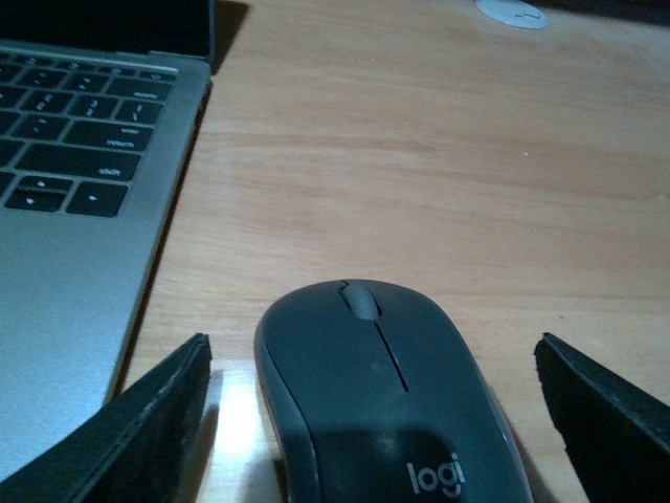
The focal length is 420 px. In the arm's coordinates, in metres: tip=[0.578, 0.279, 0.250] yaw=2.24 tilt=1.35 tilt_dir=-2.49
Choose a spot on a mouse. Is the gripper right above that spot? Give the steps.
Mouse: pixel (388, 414)
Where the gripper would land: (366, 354)
Offset right in the picture ≈ 0.003 m
Offset up in the picture ≈ -0.015 m
Picture right, in the arm's axes = (cos(yaw), sin(yaw)) = (cos(2.24), sin(2.24)) = (-0.620, 0.784)
Picture up, in the arm's axes = (-sin(yaw), cos(yaw)) = (-0.784, -0.620)
Move = offset right * picture right + offset up * picture up = 0.003 * (-0.620, 0.784) + (-0.015) * (-0.784, -0.620) = (0.010, 0.012) m
Goal = tip + move = (0.578, 0.279) + (0.010, 0.012) = (0.588, 0.291) m
Length of the move = sqrt(0.010^2 + 0.012^2) = 0.016 m
Lined up (within 0.02 m)? 0.016 < 0.02, so yes
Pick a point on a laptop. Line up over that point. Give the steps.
Laptop: pixel (72, 199)
Where the gripper would land: (366, 354)
Offset right in the picture ≈ -0.101 m
Offset up in the picture ≈ 0.061 m
Picture right, in the arm's axes = (cos(yaw), sin(yaw)) = (cos(2.24), sin(2.24)) = (-0.620, 0.784)
Picture up, in the arm's axes = (-sin(yaw), cos(yaw)) = (-0.784, -0.620)
Move = offset right * picture right + offset up * picture up = -0.101 * (-0.620, 0.784) + 0.061 * (-0.784, -0.620) = (0.015, -0.117) m
Goal = tip + move = (0.578, 0.279) + (0.015, -0.117) = (0.593, 0.162) m
Length of the move = sqrt(0.015^2 + (-0.117)^2) = 0.118 m
Lined up before the move (within 0.02 m)? 0.118 >= 0.02, so no
